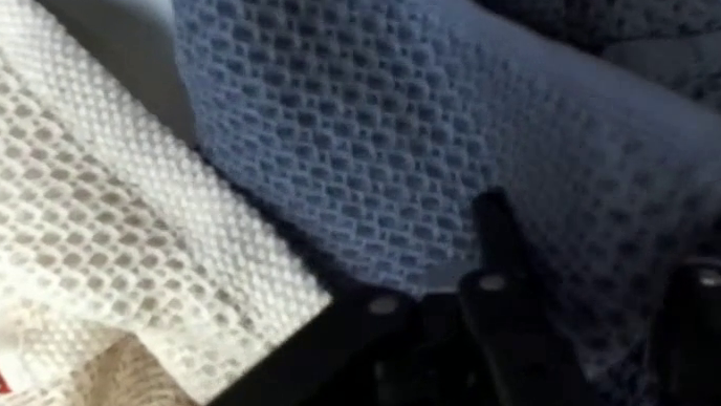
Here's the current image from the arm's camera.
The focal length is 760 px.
Q1. Tell me the distance from the viewpoint to the cream waffle towel seen at 4,142.
A) 19.7 cm B) 12.5 cm
A1. A)

Q2. What is the depth value of the spot at pixel 63,184?
A) 42.2 cm B) 92.6 cm C) 19.2 cm D) 8.8 cm
A2. C)

Q3. Is the spot at pixel 682,219 in excess of 5.7 cm from the lens?
A) No B) Yes
A3. B)

Q4. How far is the spot at pixel 165,70 from me, looking through this camera?
A) 36.7 cm B) 21.3 cm
A4. B)

Q5. Quick one: depth of the spot at pixel 97,199?
A) 28.6 cm B) 19.1 cm
A5. B)

Q6. the depth at the spot at pixel 25,104?
A) 64.4 cm B) 43.6 cm C) 29.6 cm D) 20.0 cm
A6. D)

